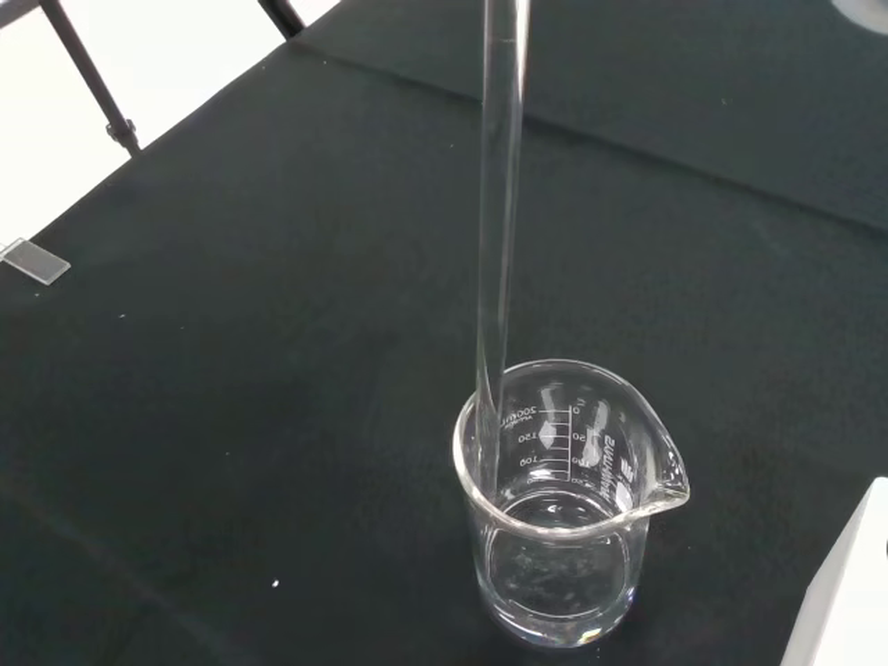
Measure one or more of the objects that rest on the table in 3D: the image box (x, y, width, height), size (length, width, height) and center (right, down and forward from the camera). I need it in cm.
clear glass beaker: [454, 359, 236, 289], [6.9, 6.8, 9.3], [4.1, 6.7, 31.5] cm

